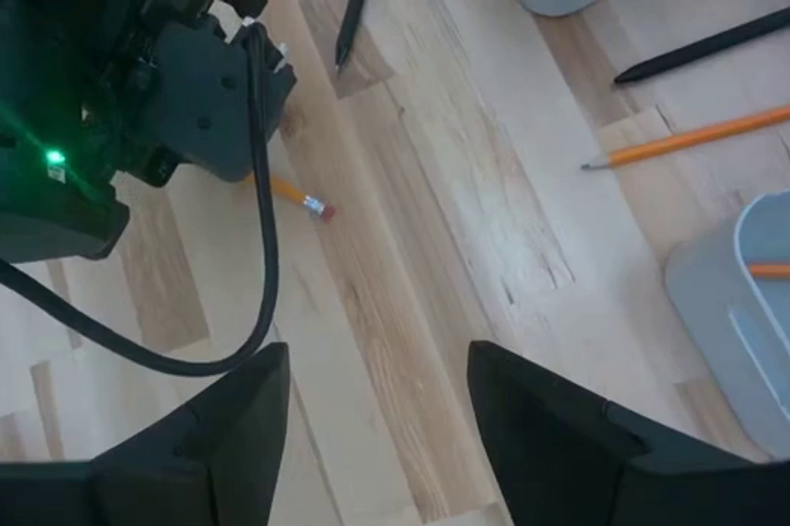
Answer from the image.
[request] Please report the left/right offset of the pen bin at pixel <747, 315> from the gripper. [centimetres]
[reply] 16.4cm to the right
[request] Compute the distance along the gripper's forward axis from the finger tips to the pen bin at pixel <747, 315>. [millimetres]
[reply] roughly 89mm
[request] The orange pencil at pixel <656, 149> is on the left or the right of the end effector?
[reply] right
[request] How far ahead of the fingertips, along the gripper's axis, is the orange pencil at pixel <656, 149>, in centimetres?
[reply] roughly 18.8cm
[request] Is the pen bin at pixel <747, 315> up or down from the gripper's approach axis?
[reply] down
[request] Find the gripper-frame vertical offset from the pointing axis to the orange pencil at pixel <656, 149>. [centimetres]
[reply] 2.5cm up
